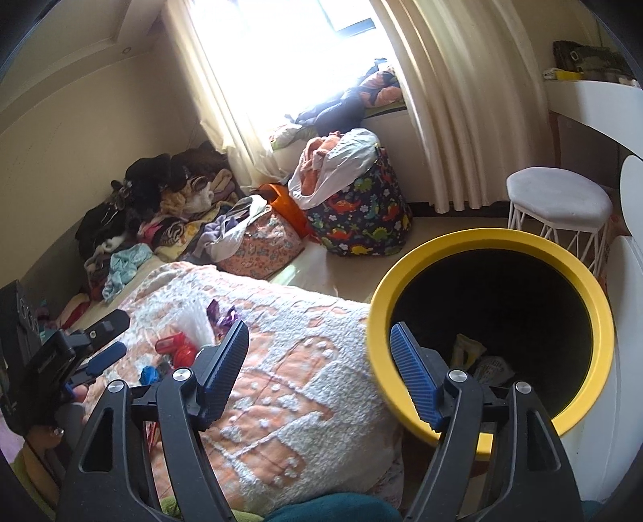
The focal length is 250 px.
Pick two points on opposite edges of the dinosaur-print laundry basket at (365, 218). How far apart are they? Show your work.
True size ~ 50.4 cm
Edge pixels: (328, 251), (399, 188)
Size in the image = sqrt((399 - 328)**2 + (251 - 188)**2) = 95 px
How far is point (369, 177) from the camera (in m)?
1.010
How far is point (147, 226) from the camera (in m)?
1.411
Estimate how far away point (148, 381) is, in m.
0.257
